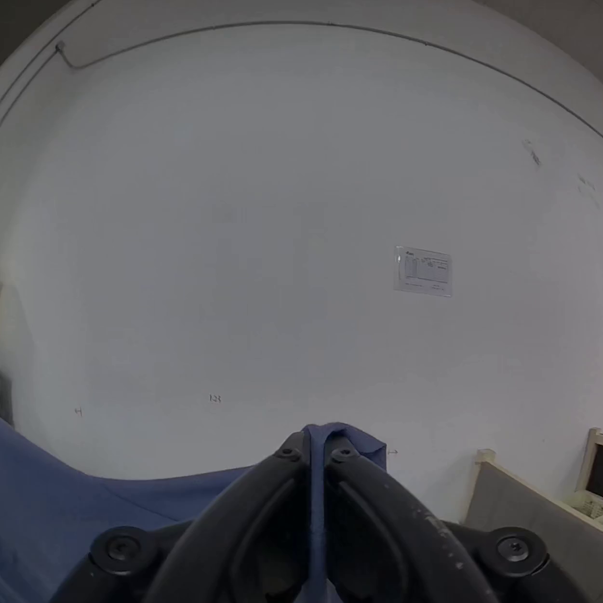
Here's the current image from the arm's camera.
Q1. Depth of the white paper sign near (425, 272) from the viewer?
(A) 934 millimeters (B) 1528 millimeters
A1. A

